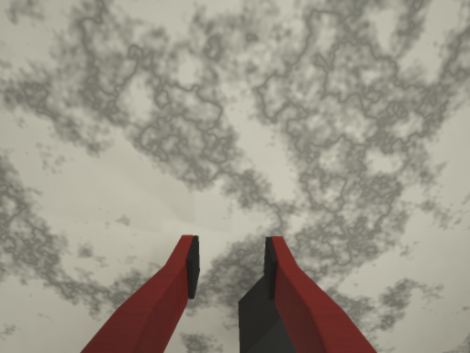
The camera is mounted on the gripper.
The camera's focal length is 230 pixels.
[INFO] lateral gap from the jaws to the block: Right by 1.5 cm
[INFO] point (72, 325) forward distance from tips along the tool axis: 2.4 cm
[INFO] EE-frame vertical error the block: Down by 3.9 cm
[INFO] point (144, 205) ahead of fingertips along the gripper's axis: 2.4 cm
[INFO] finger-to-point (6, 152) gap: 12.5 cm
